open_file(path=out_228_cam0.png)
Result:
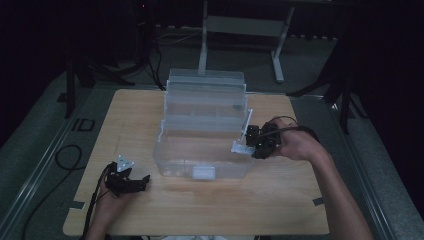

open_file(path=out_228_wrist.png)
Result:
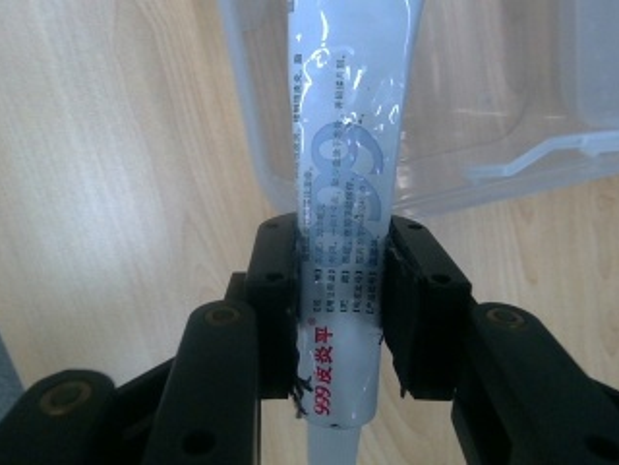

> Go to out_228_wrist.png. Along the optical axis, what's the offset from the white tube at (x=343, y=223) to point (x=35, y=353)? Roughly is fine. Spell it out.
seventeen centimetres
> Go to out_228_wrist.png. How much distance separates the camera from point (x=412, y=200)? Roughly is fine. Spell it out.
twenty-eight centimetres
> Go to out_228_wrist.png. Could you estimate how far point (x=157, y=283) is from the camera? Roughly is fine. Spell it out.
twenty-six centimetres
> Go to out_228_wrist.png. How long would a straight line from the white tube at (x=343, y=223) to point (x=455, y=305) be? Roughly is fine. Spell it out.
three centimetres
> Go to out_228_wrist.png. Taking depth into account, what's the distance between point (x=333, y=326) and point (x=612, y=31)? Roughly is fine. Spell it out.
thirty centimetres
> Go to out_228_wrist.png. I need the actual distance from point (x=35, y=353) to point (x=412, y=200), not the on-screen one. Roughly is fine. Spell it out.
twenty-six centimetres
